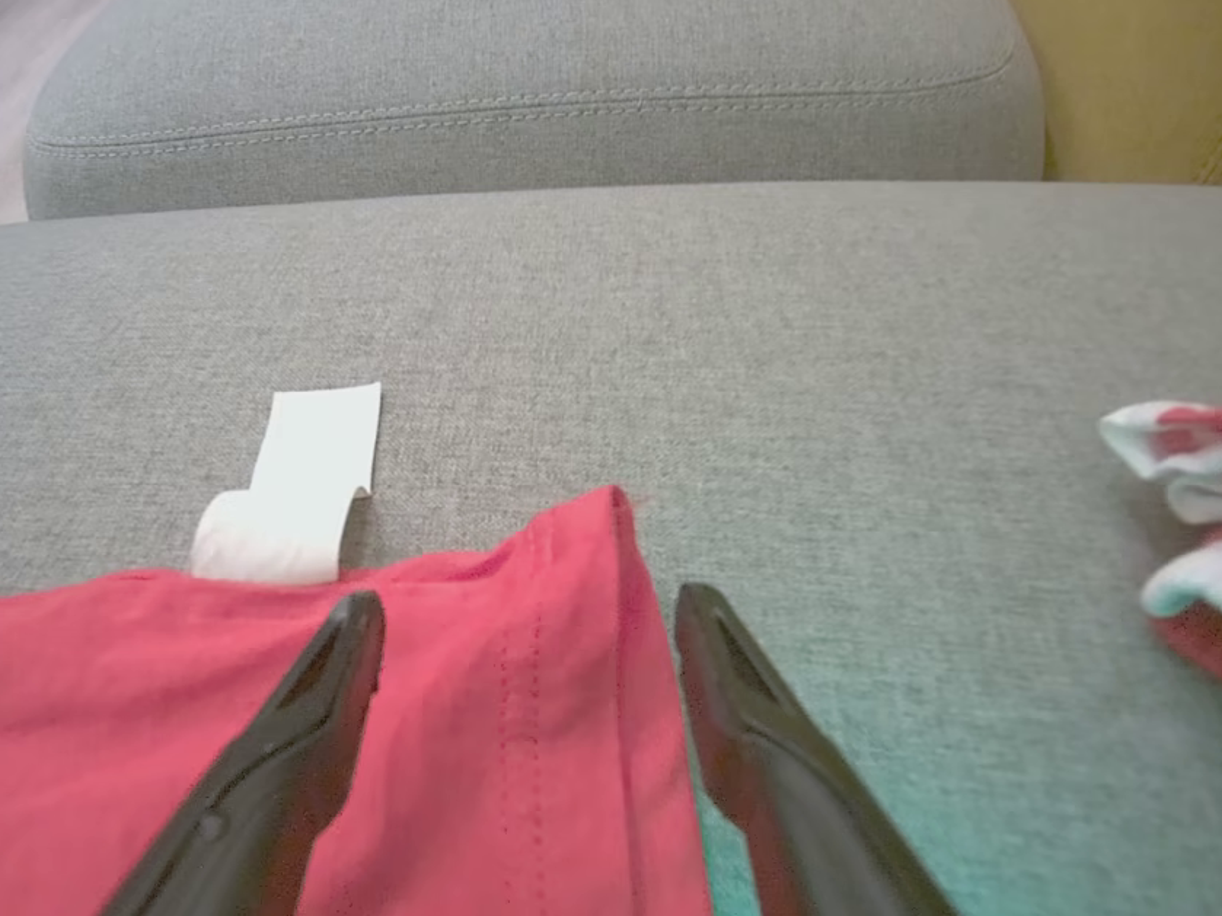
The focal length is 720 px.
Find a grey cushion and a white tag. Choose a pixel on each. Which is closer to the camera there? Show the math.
Grey cushion: pixel (254, 91), depth ≈ 34.4 cm
White tag: pixel (265, 542), depth ≈ 12.9 cm
Depths: 12.9 < 34.4
Closer: white tag
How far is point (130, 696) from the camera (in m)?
0.114
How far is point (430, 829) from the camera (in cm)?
10.1
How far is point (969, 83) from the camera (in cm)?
31.4
